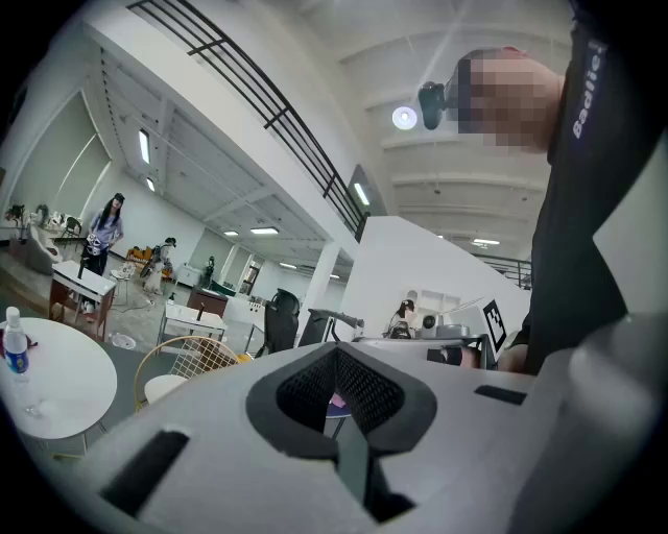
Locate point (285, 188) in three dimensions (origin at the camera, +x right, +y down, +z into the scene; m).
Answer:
(-0.654, -1.038, 1.939)

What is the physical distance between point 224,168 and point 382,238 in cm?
348.2

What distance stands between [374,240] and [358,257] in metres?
0.55

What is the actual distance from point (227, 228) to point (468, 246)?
10.41 metres

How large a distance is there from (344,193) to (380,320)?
9.486ft

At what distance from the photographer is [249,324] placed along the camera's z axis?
4.39 metres

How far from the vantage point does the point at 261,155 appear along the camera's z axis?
5.153 feet

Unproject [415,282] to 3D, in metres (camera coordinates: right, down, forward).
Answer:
(1.603, 0.330, 2.878)

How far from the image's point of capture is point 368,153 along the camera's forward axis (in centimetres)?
370.4

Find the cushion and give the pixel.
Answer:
(162,389)

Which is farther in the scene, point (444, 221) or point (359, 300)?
point (444, 221)

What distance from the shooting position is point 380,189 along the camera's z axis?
4568mm

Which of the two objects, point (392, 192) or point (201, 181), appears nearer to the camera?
point (201, 181)

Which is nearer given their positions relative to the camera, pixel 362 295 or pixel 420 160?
pixel 362 295

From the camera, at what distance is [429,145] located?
3.37 meters

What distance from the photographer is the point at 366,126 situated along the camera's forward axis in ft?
11.03

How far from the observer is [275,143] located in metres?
1.66

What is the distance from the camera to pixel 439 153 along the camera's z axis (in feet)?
11.34
